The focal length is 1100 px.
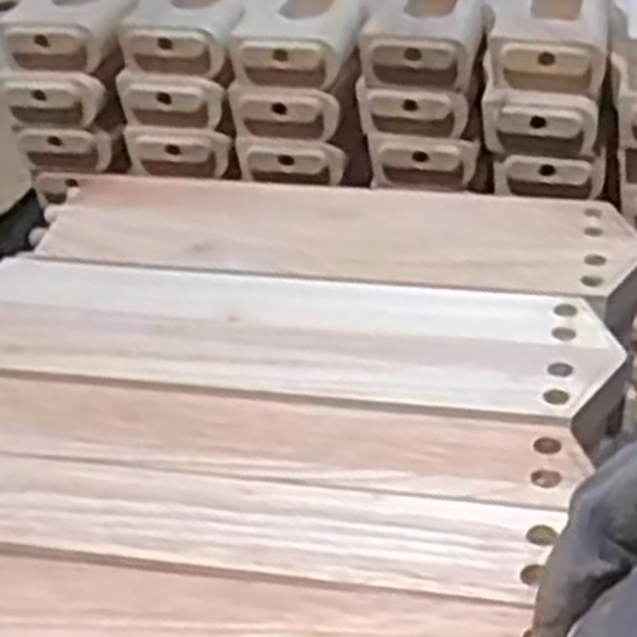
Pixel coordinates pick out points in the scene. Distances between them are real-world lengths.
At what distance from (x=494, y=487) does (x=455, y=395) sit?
53 mm

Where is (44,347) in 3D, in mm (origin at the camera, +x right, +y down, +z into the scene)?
(-113, 12, 465)

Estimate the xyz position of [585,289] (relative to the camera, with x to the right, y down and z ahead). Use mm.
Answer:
(117, -13, 479)

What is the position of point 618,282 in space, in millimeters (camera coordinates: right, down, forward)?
(133, -16, 482)

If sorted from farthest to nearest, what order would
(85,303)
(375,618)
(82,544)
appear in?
(85,303) → (82,544) → (375,618)

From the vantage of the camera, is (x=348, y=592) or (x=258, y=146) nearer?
(x=348, y=592)

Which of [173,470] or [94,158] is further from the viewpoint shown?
[94,158]

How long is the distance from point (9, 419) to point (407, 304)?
0.17 m

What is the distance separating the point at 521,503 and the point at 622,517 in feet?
0.28

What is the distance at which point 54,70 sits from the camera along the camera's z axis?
2.235 feet

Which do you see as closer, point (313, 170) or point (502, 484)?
point (502, 484)

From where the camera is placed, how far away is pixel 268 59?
2.084ft

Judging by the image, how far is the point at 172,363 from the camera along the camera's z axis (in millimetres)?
451

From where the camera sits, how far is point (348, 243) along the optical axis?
52.7 centimetres

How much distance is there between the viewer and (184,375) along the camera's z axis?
44.3 centimetres

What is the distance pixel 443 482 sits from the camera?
1.253 feet

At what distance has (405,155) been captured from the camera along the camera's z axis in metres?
0.65

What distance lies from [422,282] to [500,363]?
0.07 meters

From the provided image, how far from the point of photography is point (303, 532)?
367mm

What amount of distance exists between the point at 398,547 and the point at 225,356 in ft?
0.42

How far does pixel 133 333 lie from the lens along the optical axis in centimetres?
47.1

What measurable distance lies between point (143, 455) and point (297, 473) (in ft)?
0.19

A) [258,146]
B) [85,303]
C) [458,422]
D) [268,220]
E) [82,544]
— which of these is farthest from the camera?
[258,146]
